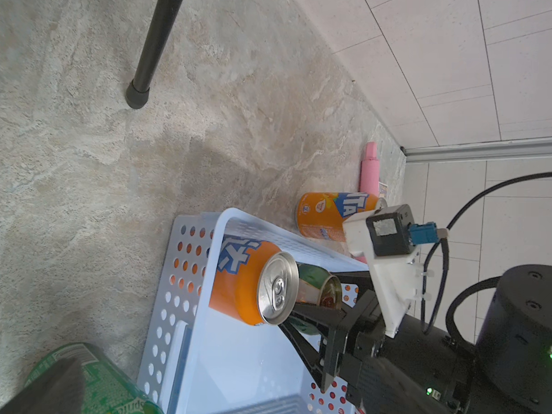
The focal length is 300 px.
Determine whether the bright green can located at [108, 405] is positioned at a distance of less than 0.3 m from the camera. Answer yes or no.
Yes.
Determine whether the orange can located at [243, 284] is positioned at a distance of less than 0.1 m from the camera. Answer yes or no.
No.
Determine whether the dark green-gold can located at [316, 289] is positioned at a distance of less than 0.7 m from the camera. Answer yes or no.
Yes.
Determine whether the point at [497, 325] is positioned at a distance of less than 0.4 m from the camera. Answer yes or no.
Yes.
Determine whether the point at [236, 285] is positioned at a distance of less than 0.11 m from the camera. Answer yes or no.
No.
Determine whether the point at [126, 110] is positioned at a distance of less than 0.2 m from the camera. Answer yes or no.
No.
